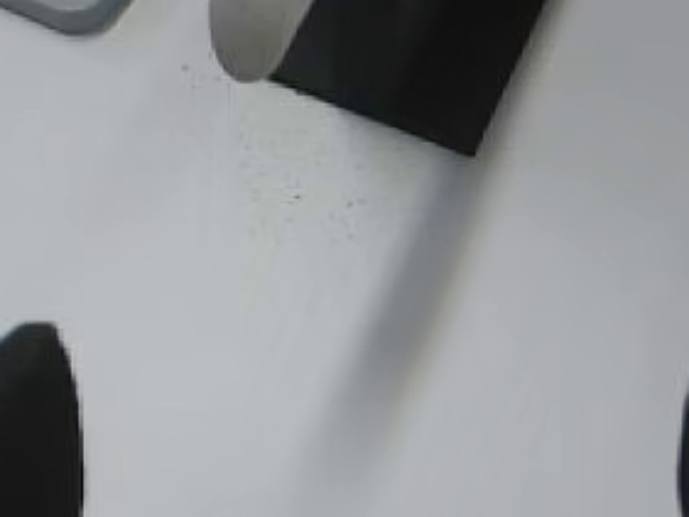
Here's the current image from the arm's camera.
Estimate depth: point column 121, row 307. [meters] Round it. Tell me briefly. Estimated at 0.35 m.
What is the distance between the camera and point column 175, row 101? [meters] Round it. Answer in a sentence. Point column 175, row 101 sits about 0.39 m away.
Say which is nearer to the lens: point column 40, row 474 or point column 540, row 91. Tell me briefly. Point column 40, row 474.
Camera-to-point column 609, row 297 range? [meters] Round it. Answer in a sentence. It's about 0.36 m away.
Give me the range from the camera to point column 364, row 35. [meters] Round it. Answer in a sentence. That's 0.35 m.
